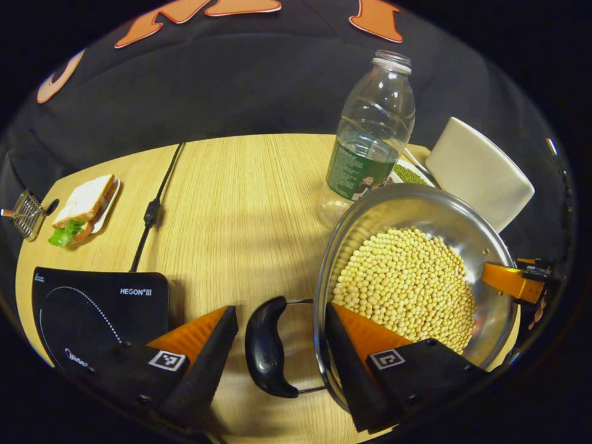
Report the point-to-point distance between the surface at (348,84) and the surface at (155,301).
50.9 centimeters
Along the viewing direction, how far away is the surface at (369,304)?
16.1 centimeters
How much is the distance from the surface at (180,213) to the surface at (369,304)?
25.1 centimeters
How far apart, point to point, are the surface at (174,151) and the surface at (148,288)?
33.2 centimeters
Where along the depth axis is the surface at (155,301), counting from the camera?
11.4 centimeters
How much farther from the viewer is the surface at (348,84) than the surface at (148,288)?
19.7 centimeters
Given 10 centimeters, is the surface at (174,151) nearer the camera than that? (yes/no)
no
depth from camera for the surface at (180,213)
22.5 centimeters
